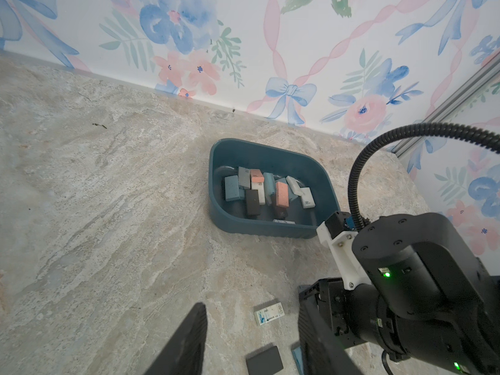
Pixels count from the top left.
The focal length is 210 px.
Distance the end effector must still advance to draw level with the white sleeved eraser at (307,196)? about 33.7 cm
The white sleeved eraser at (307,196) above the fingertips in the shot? yes
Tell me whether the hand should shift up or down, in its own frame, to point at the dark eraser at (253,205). down
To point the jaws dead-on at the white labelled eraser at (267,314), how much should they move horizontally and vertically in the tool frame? right by 1.9 cm, down by 19.4 cm
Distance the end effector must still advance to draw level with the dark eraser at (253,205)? about 26.6 cm
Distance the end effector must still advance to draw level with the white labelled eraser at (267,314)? about 13.0 cm
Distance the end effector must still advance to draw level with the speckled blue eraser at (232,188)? about 27.2 cm
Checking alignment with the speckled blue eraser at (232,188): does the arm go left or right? left
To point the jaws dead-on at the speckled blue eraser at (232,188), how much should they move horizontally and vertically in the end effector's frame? left by 3.9 cm, down by 7.7 cm
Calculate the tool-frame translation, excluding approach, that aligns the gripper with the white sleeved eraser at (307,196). right by 11.4 cm, down by 12.7 cm
